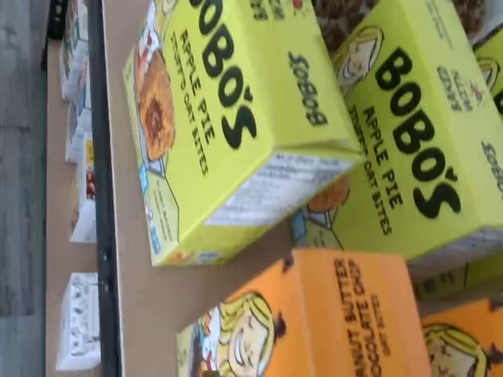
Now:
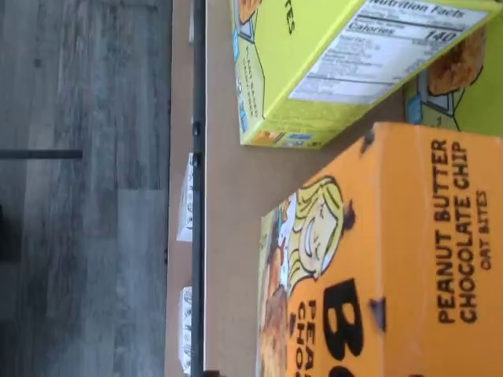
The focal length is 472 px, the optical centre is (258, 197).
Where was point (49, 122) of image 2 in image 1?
out of view
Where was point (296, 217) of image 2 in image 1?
[222, 330]
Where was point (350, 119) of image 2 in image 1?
[252, 238]
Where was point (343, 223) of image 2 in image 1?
[274, 332]
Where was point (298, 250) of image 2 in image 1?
[228, 361]
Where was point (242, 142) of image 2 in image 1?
[154, 263]
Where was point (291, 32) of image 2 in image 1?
[204, 173]
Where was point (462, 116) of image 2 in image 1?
[338, 229]
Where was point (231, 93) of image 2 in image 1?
[139, 218]
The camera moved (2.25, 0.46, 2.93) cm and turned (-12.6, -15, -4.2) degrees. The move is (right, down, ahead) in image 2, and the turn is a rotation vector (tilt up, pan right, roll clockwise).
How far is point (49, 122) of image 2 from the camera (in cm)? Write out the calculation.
In image 1: out of view, so can't triangulate
Depth ≈ 96.8 cm
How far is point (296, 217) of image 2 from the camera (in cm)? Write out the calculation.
In image 1: (222, 330)
Lens distortion: small
With the camera's turn undone = (222, 330) rotated by (12.6, 15, 4.2) degrees = (340, 225)
Parallax in x = 340 − 296 = 44 px
Pixels from centre = 340 − 258 = 82 px
Depth = (focal length × move right − pixels from centre × move ahead) / parallax = (472 × 2.25 − 82 × 2.93) / 44 = (1062 − 240.26) / 44 = 821.74 / 44 = 18.7 cm
